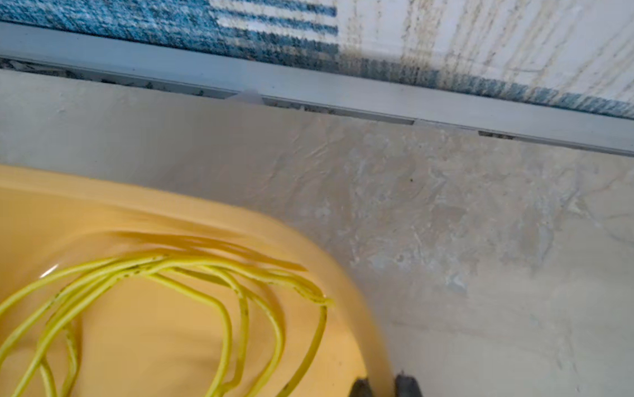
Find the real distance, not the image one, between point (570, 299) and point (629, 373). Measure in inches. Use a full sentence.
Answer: A straight line from point (570, 299) to point (629, 373) would be 1.7in long.
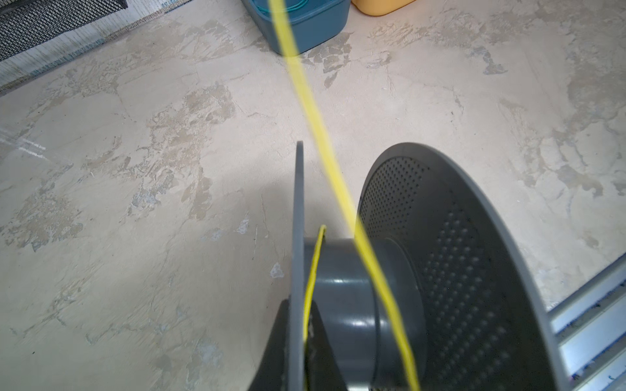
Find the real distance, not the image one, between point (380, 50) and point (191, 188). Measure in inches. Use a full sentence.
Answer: A straight line from point (380, 50) to point (191, 188) would be 14.3in long.
